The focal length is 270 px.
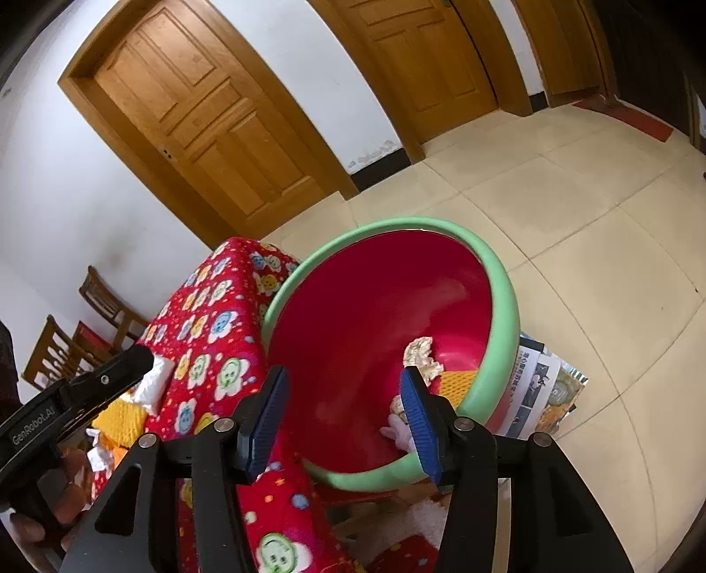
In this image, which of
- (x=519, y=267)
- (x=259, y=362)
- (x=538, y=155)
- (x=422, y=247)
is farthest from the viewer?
(x=538, y=155)

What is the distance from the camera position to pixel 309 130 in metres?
1.205

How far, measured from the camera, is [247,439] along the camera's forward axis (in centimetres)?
6.8

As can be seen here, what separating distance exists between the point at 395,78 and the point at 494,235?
1.172 metres

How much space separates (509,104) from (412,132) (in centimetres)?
82.9

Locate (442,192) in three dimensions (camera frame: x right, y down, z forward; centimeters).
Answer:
(43.8, -50.4, 113.2)

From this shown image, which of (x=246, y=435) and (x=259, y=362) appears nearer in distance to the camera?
(x=246, y=435)

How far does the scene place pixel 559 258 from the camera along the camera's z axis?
0.652 m

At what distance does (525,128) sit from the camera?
3.620 ft

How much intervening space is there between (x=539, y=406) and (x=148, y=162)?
1973 millimetres

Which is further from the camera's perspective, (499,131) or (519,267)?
(499,131)

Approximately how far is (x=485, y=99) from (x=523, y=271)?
58.88 inches

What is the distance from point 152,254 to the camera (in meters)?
1.525

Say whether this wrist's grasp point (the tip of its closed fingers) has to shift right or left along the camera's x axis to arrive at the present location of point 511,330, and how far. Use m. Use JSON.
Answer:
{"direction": "right", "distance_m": 0.088}

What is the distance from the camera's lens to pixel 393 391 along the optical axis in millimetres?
394

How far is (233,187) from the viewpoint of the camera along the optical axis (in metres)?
1.548

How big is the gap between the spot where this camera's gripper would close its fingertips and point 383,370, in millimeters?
292

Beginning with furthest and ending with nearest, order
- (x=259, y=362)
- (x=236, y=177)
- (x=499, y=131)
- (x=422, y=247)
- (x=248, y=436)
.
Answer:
(x=236, y=177) > (x=499, y=131) > (x=422, y=247) > (x=259, y=362) > (x=248, y=436)

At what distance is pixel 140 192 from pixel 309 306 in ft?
5.410

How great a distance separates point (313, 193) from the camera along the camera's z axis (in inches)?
65.58

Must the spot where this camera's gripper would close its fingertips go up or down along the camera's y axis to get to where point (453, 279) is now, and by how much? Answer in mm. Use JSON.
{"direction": "up", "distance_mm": 60}

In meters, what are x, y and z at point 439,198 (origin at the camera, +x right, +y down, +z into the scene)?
(0.415, -0.468, 1.118)

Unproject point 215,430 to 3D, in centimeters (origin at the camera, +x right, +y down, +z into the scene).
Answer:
(-4.0, 3.9, 6.9)

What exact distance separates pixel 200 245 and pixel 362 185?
3.589ft

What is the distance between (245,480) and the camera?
6.1 cm

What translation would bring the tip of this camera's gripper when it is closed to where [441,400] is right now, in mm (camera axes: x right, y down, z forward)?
(33, -1, -40)

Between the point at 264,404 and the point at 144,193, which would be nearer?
the point at 264,404
